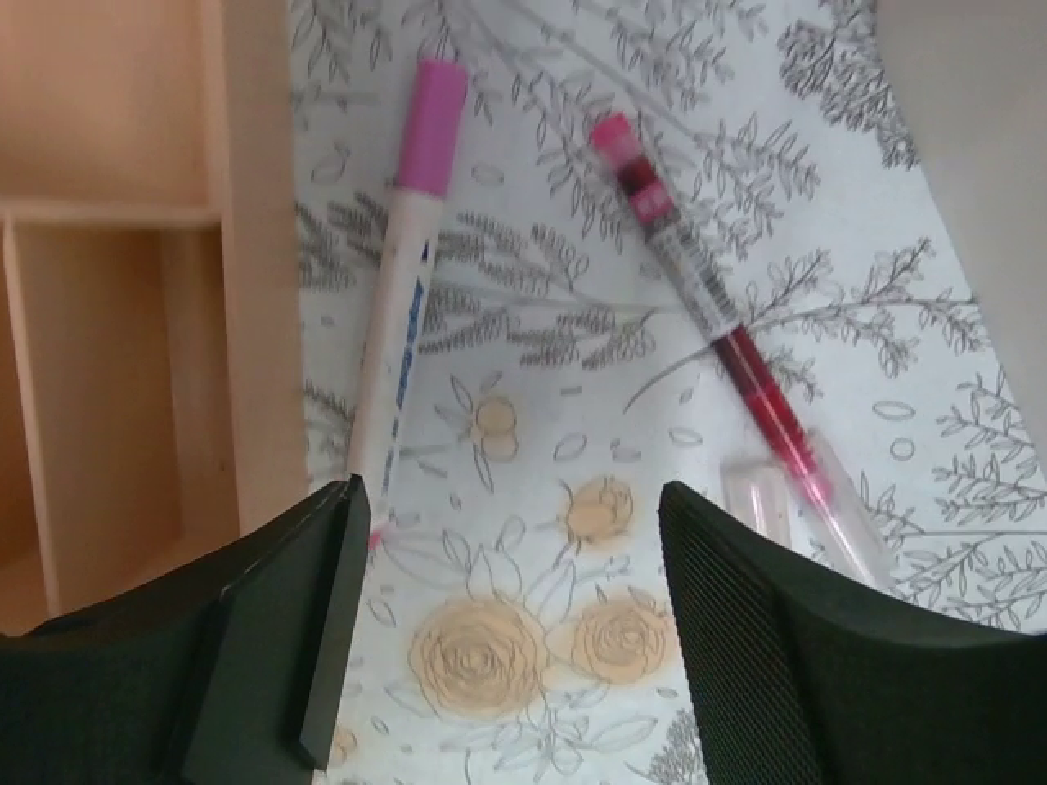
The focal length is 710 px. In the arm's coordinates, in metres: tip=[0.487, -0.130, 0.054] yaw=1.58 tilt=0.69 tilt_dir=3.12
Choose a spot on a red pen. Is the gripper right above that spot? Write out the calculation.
Red pen: pixel (851, 538)
Where the gripper would land: (508, 443)
Error right in the picture: about 0.091 m
Error up in the picture: about -0.024 m
Picture right, in the arm's axes = (cos(yaw), sin(yaw)) = (cos(1.58), sin(1.58)) = (-0.009, 1.000)
Picture up, in the arm's axes = (-sin(yaw), cos(yaw)) = (-1.000, -0.009)
Move = error right * picture right + error up * picture up = 0.091 * (-0.009, 1.000) + (-0.024) * (-1.000, -0.009) = (0.023, 0.091) m
New position = tip + move = (0.487, -0.130) + (0.023, 0.091) = (0.510, -0.039) m
Distance to move = sqrt(0.023^2 + 0.091^2) = 0.094 m
Lined up (within 0.02 m)? 0.094 >= 0.02, so no
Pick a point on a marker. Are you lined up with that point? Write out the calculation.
Marker: pixel (442, 80)
Where the gripper would land: (508, 443)
Error right in the picture: about -0.016 m
Error up in the picture: about 0.089 m
Picture right, in the arm's axes = (cos(yaw), sin(yaw)) = (cos(1.58), sin(1.58)) = (-0.009, 1.000)
Picture up, in the arm's axes = (-sin(yaw), cos(yaw)) = (-1.000, -0.009)
Move = error right * picture right + error up * picture up = -0.016 * (-0.009, 1.000) + 0.089 * (-1.000, -0.009) = (-0.089, -0.017) m
New position = tip + move = (0.487, -0.130) + (-0.089, -0.017) = (0.398, -0.147) m
Distance to move = sqrt((-0.089)^2 + (-0.017)^2) = 0.091 m
Lined up (within 0.02 m)? 0.091 >= 0.02, so no
